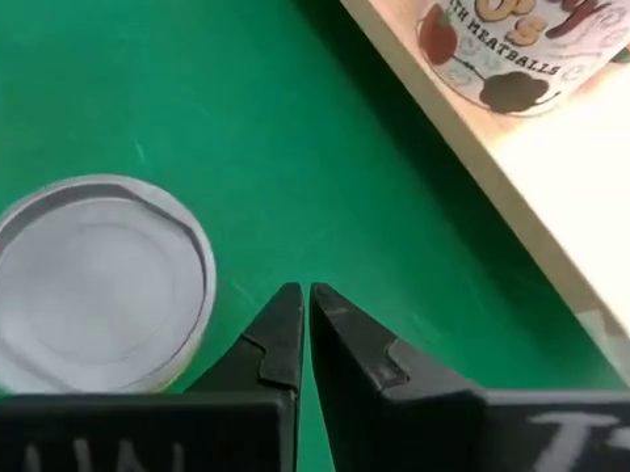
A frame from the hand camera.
What's the length of the vector from the point at (294, 33) to the shelf at (591, 197)? Round it. Write numbers in words.
fifteen centimetres
What distance is the point at (399, 303) from the camera at? Round it. Write numbers in words.
seventeen centimetres
distance camera the shelf at (591, 197)
Round it. Write numbers in words.
sixteen centimetres
Of the two, the point at (62, 150) and the point at (294, 33), which one is farther back?
the point at (294, 33)
Of the point at (580, 303) and the point at (271, 127), which has the smaller depth?
the point at (580, 303)
Checking: how far is the point at (565, 194) from my camera right now? Round it. Write numbers in words.
sixteen centimetres
Need depth of the point at (479, 175) from the camera. Round it. Write numbers in words.
sixteen centimetres
